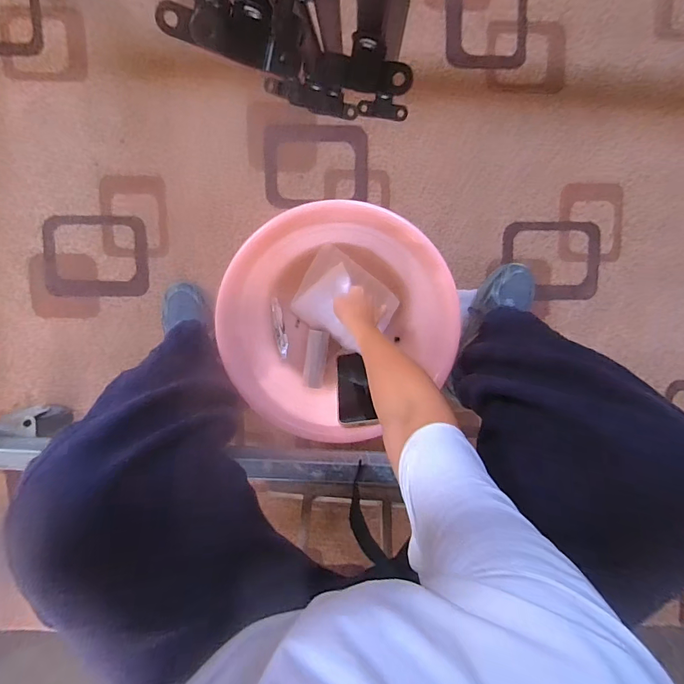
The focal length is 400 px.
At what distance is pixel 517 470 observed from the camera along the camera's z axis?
0.423 metres

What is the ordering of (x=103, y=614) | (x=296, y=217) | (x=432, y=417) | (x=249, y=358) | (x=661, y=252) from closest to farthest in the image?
(x=103, y=614), (x=432, y=417), (x=296, y=217), (x=249, y=358), (x=661, y=252)

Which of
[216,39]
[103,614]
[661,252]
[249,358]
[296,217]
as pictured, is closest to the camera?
[216,39]

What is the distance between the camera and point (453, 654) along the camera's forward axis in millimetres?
196

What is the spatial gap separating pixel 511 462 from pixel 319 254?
44.5 centimetres

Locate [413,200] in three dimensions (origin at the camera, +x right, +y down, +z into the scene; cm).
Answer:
(12.9, -25.6, 71.9)

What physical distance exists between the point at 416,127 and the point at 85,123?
0.569 metres

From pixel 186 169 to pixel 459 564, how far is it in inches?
27.97

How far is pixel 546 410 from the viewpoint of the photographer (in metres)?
0.392

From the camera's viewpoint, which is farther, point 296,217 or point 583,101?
point 583,101

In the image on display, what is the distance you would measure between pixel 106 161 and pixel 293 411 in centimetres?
54.0

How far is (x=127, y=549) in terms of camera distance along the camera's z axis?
0.304 metres

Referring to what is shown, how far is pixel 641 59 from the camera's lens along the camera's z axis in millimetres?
694

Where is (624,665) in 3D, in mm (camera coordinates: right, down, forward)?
(116, 132, 172)

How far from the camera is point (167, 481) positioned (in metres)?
0.346

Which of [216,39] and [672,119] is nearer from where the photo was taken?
[216,39]

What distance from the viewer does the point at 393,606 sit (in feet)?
0.747

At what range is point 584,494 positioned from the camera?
14.25 inches

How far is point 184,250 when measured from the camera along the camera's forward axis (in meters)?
0.715

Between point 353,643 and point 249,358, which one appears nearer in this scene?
point 353,643

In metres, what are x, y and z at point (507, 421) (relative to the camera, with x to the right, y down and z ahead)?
(0.176, 0.084, 0.437)

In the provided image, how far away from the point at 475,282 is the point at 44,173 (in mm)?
780

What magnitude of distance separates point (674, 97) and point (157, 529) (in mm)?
1013
